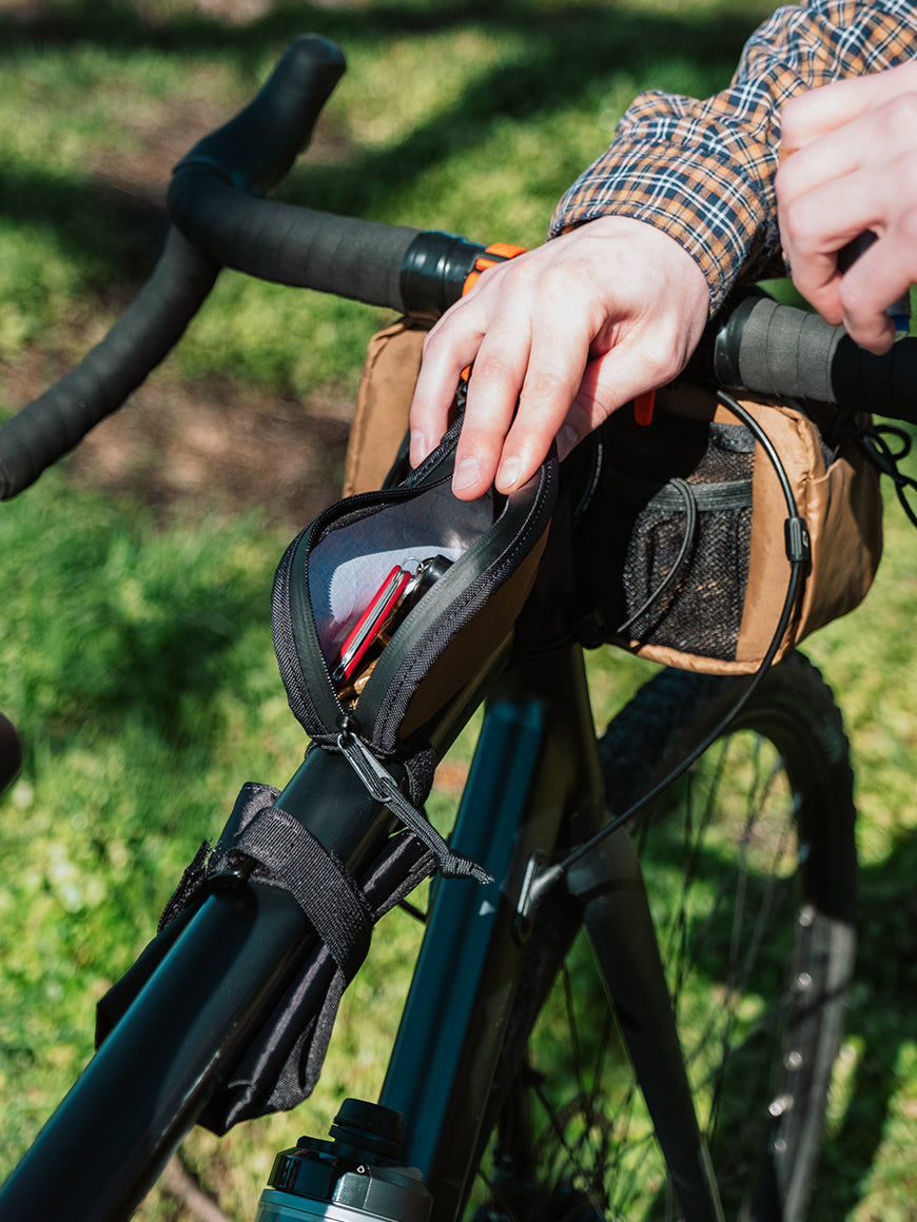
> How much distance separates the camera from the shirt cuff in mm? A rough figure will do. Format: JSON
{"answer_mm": 765}
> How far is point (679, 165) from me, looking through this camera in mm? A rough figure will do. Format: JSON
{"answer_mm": 782}
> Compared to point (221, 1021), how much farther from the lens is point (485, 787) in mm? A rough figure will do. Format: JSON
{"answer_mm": 251}
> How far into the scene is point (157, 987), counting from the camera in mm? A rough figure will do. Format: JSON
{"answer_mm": 620}
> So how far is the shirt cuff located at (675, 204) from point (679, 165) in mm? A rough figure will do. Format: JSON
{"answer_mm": 28}
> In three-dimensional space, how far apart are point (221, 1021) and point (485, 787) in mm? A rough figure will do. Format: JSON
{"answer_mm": 276}
